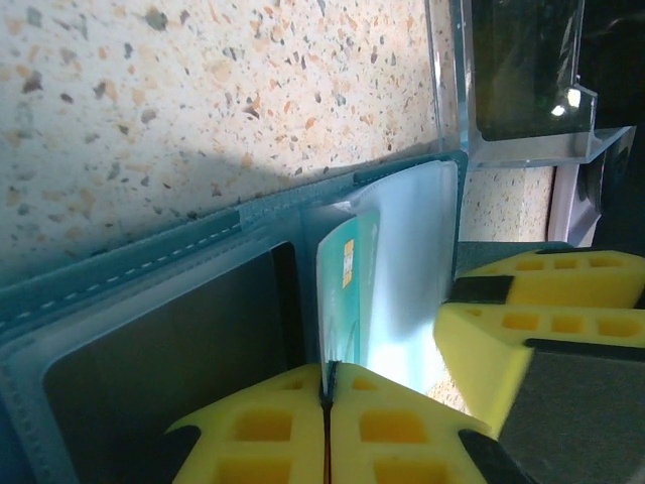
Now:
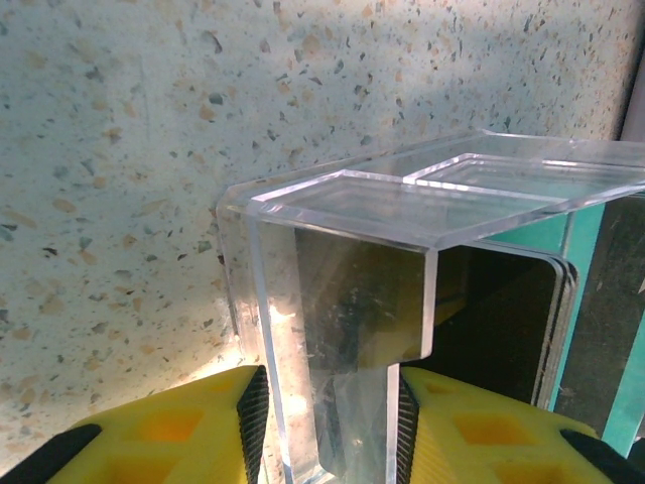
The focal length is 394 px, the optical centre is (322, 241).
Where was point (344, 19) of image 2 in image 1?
out of view
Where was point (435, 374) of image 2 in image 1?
on the gripper
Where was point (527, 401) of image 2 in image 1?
on the gripper
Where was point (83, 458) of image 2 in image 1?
on the gripper
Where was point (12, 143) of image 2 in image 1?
out of view
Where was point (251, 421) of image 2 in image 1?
on the gripper
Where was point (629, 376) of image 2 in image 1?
out of view
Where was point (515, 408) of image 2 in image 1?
on the gripper
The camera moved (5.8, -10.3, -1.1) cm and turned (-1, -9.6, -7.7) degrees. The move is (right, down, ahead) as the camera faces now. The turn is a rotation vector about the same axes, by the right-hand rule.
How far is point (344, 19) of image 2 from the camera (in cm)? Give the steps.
Same point in image 1: out of view, so can't triangulate
Depth ≈ 9.1 cm
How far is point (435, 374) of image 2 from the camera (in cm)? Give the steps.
Same point in image 1: it moves with the camera, so can't triangulate
Depth ≈ 8.2 cm
